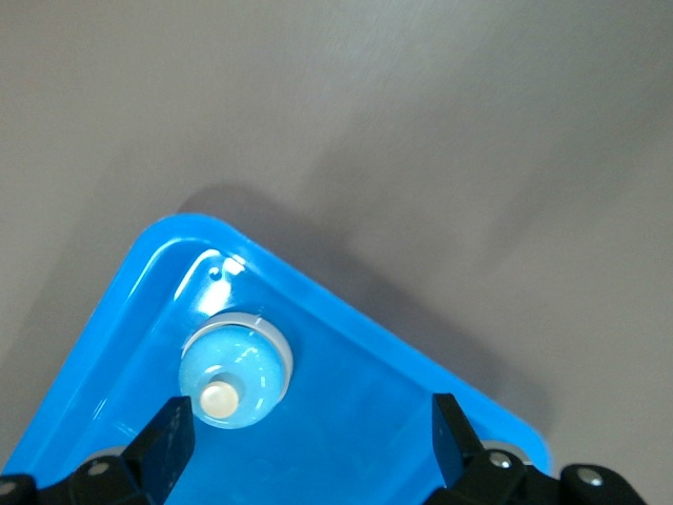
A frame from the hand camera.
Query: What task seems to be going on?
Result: Reaching for the bell-like object
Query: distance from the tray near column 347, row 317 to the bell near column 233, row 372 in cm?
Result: 6.6
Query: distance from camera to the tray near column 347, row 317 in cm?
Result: 20.6
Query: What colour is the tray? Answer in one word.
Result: Blue
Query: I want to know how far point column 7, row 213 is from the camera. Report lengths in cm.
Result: 23.3
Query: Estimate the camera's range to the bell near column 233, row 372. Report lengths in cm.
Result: 21.1
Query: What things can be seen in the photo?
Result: A tray holding a domed, bell-like object with a button on top, a plain grey surface, and two black gripper fingers are in view.
